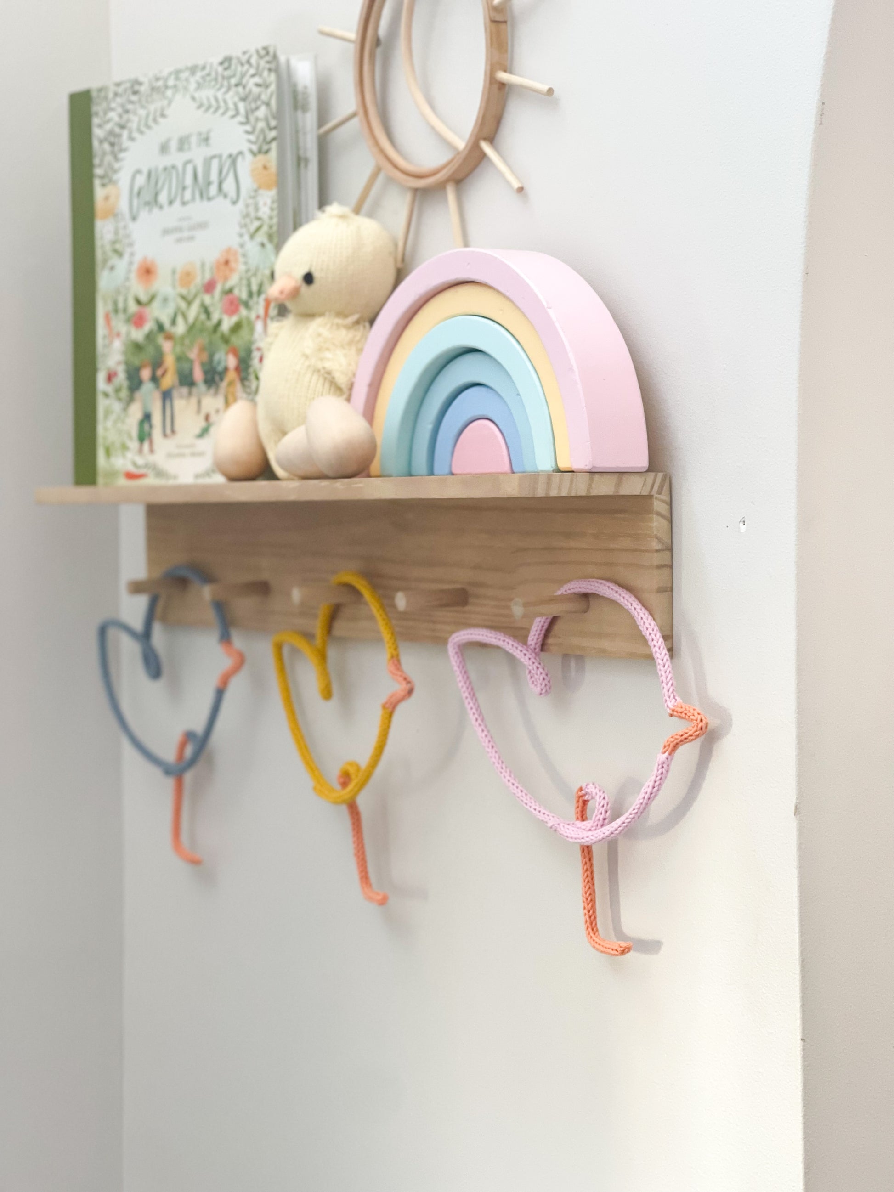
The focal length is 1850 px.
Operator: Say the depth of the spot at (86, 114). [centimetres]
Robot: Approximately 129.6 centimetres.
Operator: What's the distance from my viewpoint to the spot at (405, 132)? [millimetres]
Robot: Approximately 1185 millimetres.
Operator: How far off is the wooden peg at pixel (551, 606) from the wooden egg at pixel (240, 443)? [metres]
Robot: Approximately 0.242 metres.
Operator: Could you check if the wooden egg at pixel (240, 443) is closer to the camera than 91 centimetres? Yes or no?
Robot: No.
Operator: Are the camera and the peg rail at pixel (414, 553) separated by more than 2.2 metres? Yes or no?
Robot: No.
